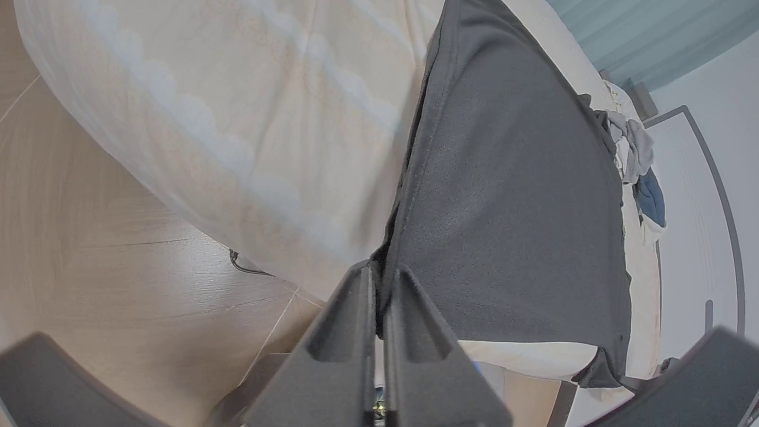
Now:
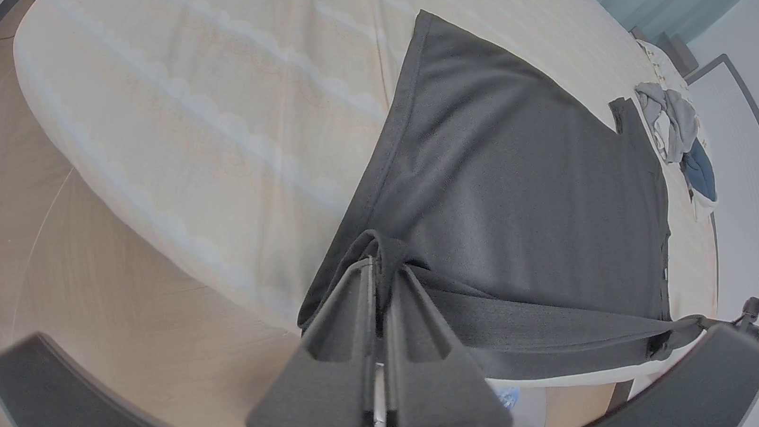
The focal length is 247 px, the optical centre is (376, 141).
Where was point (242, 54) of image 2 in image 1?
out of view
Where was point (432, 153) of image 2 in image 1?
[448, 83]
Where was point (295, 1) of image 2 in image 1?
out of view
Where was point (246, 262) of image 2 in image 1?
[245, 135]
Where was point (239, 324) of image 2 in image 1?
[177, 291]
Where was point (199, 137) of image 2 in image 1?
out of view
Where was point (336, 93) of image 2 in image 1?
[365, 9]
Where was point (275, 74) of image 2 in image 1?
out of view
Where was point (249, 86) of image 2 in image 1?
out of view
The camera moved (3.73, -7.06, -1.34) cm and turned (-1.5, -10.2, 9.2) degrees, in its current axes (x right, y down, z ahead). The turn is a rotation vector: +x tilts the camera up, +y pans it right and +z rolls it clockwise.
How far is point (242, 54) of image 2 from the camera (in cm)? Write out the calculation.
In image 1: out of view, so can't triangulate
Depth by eye ≈ 17.8 cm
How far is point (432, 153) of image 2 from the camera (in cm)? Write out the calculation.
In image 1: (448, 83)
Lens distortion: small
Without the rotation = (448, 83) rotated by (1.5, 10.2, -9.2) degrees = (488, 57)
Disparity in y = 57 - 153 = -96 px
Pixels from centre = 57 - 141 = -84 px
Depth = (focal length · move down - pixels from centre · move ahead) / disparity = (247 · (-7.06) - (-84) · (-1.34)) / (-96) = (-1743.82 - 112.56) / (-96) = -1856.38 / (-96) = 19.3 cm
